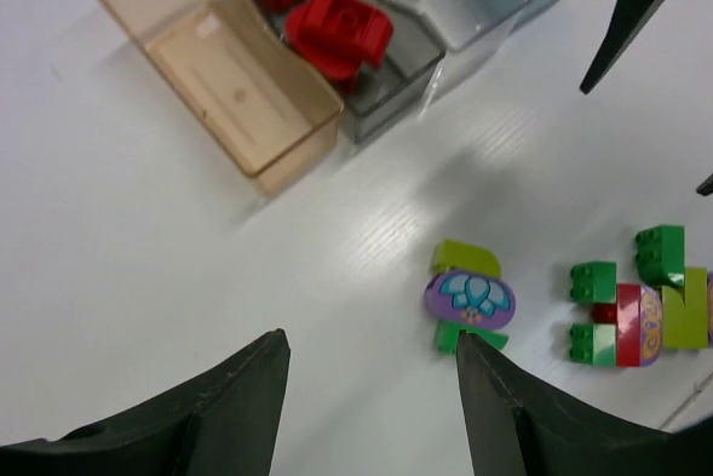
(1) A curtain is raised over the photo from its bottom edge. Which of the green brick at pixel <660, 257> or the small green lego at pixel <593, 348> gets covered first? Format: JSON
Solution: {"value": "the small green lego"}
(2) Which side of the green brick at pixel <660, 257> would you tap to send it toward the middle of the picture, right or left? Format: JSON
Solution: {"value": "right"}
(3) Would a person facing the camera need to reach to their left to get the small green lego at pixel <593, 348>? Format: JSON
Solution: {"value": "yes"}
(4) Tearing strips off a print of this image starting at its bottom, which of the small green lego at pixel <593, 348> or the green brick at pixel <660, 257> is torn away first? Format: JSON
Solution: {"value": "the small green lego"}
